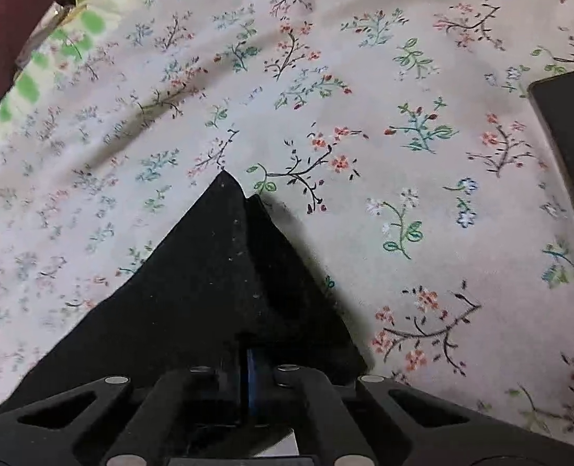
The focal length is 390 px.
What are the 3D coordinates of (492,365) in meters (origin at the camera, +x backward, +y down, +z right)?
(-0.139, 0.054, 0.087)

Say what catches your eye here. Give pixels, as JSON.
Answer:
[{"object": "pants", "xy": [203, 285]}]

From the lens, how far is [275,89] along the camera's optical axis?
0.896ft

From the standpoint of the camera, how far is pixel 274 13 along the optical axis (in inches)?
12.23

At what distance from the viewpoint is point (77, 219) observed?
33.6 cm

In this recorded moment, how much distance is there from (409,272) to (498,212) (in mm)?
51

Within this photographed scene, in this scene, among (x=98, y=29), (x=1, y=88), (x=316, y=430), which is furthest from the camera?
(x=1, y=88)

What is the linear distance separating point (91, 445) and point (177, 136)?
0.29 meters

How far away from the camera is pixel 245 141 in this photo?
262 millimetres

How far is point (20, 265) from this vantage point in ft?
1.18

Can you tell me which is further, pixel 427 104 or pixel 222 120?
pixel 222 120

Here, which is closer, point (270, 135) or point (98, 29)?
point (270, 135)

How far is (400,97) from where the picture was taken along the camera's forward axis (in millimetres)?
211

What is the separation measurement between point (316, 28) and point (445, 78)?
0.13m

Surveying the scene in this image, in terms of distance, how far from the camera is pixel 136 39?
39.1 cm

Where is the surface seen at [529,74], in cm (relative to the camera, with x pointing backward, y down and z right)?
(-17.1, -8.9, 13.7)

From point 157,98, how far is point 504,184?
30.3cm

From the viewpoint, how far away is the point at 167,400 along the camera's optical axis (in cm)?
7.3
